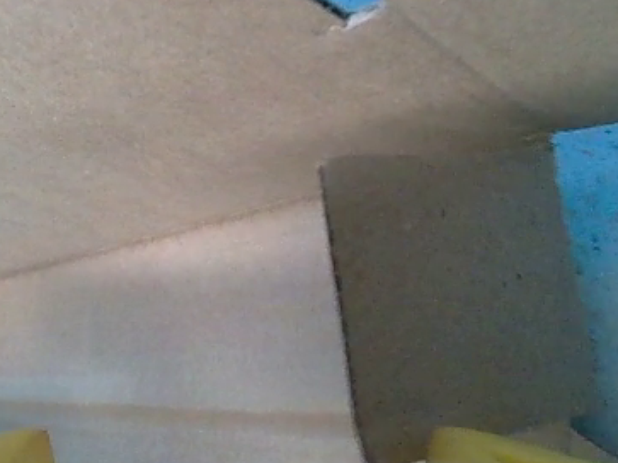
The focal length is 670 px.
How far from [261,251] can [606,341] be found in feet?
0.292

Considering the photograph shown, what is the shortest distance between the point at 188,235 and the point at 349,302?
0.110 meters

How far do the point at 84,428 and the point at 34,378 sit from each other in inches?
1.52

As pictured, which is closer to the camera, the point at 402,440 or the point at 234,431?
the point at 402,440

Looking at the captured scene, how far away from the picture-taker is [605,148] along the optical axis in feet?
0.453

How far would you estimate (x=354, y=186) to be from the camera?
10.8 centimetres

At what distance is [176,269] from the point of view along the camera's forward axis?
206 mm

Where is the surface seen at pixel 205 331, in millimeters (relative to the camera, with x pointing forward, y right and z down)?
(193, -31, 29)

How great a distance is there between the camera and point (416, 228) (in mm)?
113

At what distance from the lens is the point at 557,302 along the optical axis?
12.9 centimetres

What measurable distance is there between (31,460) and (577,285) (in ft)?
0.331

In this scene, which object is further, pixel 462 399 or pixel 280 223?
pixel 280 223

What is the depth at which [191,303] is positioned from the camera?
199 millimetres

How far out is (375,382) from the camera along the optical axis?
0.337 ft

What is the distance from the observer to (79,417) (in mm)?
221

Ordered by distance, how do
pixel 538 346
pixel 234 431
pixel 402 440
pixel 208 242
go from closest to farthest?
pixel 402 440 < pixel 538 346 < pixel 234 431 < pixel 208 242

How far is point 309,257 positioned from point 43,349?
0.417 feet

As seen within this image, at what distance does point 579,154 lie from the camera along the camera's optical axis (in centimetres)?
14.1

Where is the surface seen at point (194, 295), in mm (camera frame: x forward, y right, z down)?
(199, -35, 19)

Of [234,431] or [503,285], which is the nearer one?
[503,285]

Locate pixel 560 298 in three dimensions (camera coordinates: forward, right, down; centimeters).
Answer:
(12.9, 4.6, 1.2)

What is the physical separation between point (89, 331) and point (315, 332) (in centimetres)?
9.8

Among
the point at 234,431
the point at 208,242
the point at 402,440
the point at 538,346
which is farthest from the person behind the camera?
the point at 208,242
